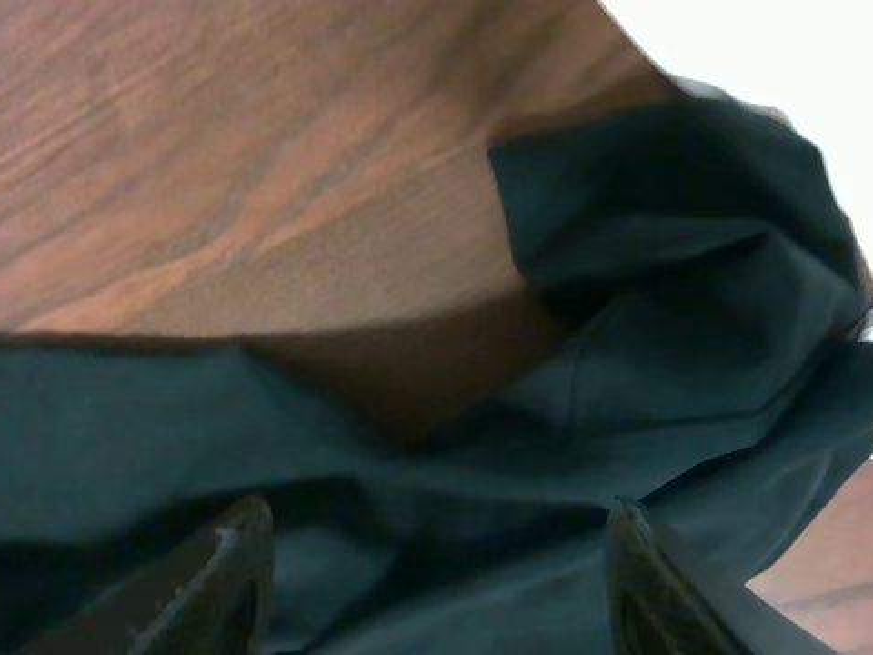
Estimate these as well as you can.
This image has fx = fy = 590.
- distance left right from fingers to the black fabric seen at [55, 455] in centimeters? Roughly is fine.
- Left 17 cm
- tcp to the black fabric seen at [55, 455] along the approach axis, how far
(in centimeters) Roughly is fine.
- 14 cm
